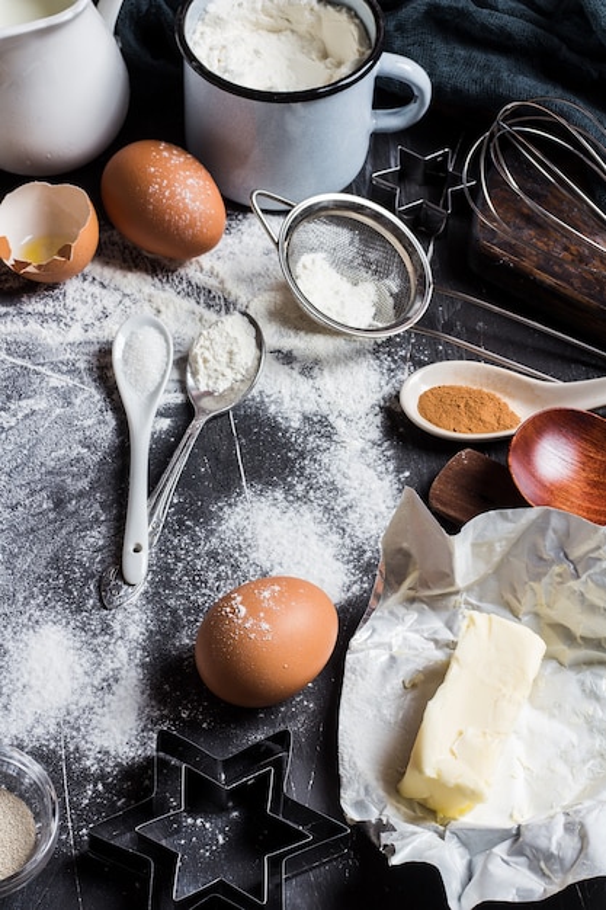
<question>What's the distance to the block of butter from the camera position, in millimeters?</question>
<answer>678mm</answer>
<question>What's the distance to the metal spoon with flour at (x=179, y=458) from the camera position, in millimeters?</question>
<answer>755mm</answer>
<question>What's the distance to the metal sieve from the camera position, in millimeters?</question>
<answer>810mm</answer>
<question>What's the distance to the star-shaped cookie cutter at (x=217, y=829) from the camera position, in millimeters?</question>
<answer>679mm</answer>
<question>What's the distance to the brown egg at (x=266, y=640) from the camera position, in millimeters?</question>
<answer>677mm</answer>
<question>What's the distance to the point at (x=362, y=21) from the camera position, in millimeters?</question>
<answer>812mm</answer>
